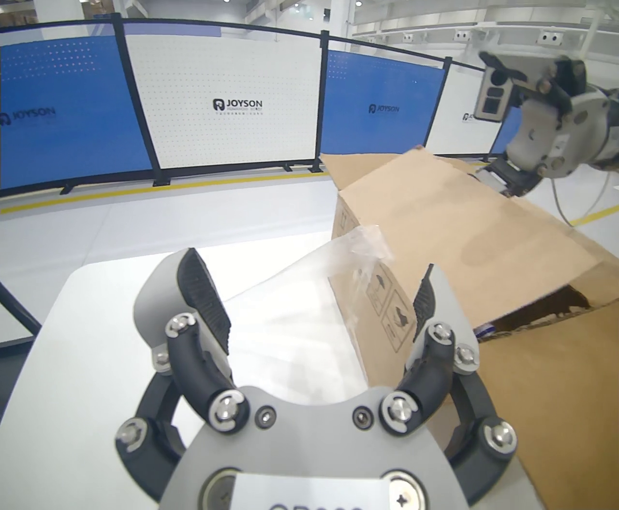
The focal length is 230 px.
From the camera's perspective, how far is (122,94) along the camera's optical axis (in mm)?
1523

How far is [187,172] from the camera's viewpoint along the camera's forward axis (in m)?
2.05

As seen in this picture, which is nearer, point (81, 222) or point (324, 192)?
point (81, 222)

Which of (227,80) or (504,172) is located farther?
(227,80)

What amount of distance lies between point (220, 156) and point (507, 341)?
2.39 metres

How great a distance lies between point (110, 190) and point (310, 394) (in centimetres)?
236.7

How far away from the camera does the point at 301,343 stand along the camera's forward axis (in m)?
0.32

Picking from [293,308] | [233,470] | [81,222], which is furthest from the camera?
[81,222]

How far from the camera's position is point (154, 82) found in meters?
1.57

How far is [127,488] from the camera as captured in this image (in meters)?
0.19

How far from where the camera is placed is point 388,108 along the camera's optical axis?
2.44 meters

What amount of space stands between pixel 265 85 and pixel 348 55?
807 mm

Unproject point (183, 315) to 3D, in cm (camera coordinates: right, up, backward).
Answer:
(-4.7, -2.2, -8.1)

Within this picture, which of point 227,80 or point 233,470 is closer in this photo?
point 233,470

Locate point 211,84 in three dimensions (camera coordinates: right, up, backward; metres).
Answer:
(-0.814, 1.337, -1.734)

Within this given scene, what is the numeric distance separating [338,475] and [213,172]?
2454 millimetres

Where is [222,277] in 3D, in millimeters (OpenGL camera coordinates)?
(-162, -39, -401)

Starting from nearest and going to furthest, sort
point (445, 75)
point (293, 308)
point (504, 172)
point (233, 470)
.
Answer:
point (233, 470) → point (504, 172) → point (293, 308) → point (445, 75)

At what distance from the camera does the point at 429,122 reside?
108.24 inches

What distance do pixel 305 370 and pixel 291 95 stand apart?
92.73 inches

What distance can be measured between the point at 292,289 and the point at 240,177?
2.14 m

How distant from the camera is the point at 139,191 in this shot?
183.8cm

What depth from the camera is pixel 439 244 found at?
0.21m
